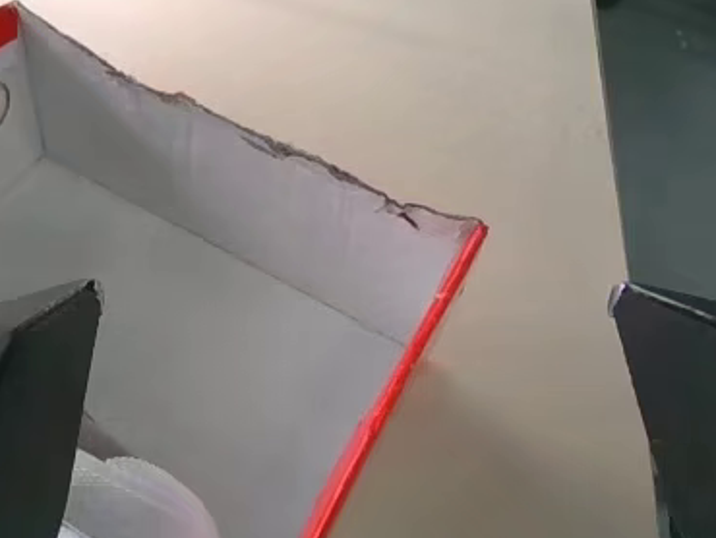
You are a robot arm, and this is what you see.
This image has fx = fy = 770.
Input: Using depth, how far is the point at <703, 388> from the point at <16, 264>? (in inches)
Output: My estimate is 10.1 inches.
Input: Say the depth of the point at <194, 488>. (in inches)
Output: The depth is 9.8 inches.
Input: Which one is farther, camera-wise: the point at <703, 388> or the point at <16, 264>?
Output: My answer is the point at <16, 264>.
